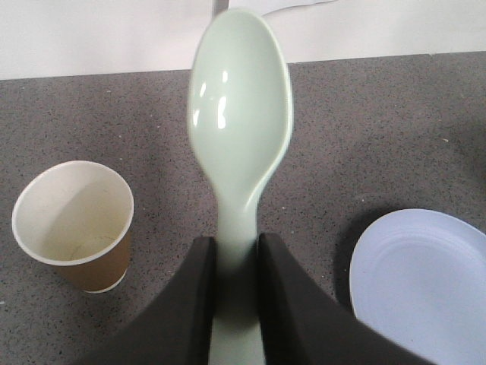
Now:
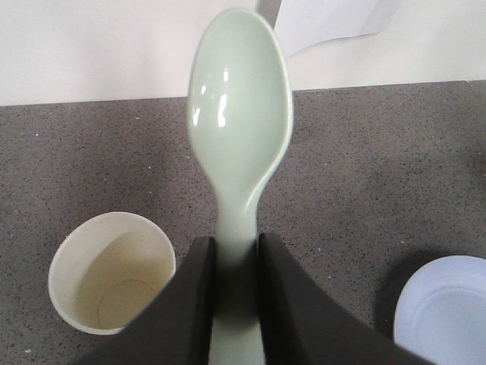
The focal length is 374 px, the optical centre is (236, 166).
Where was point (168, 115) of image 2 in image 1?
[138, 88]
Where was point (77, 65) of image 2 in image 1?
[47, 39]
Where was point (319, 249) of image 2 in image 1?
[283, 208]
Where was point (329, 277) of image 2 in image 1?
[292, 232]
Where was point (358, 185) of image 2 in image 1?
[322, 150]
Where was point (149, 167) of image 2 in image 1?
[120, 136]
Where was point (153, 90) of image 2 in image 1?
[123, 64]
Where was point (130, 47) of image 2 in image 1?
[97, 19]
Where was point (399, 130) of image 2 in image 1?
[363, 100]
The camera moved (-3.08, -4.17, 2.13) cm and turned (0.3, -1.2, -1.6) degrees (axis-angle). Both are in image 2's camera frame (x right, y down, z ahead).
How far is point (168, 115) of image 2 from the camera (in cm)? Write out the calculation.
Same point in image 1: (138, 88)
Lens distortion: small
Corrected for the turn = (138, 88) rotated by (-0.3, 1.2, 1.6) degrees = (149, 88)
Disparity in y = 88 - 115 = -27 px
Pixels from centre = 88 - 166 = -78 px
Depth = (focal length · move down - pixels from centre · move ahead) / disparity = (374 · (-4.17) - (-78) · 2.13) / (-27) = (-1559.58 - (-166.14)) / (-27) = -1393.44 / (-27) = 51.6 cm
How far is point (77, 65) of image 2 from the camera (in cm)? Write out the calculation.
Same point in image 1: (47, 39)
Lens distortion: small
Corrected for the turn = (47, 39) rotated by (-0.3, 1.2, 1.6) degrees = (61, 37)
Disparity in y = 37 - 65 = -28 px
Pixels from centre = 37 - 166 = -129 px
Depth = (focal length · move down - pixels from centre · move ahead) / disparity = (374 · (-4.17) - (-129) · 2.13) / (-28) = (-1559.58 - (-274.77)) / (-28) = -1284.81 / (-28) = 45.9 cm
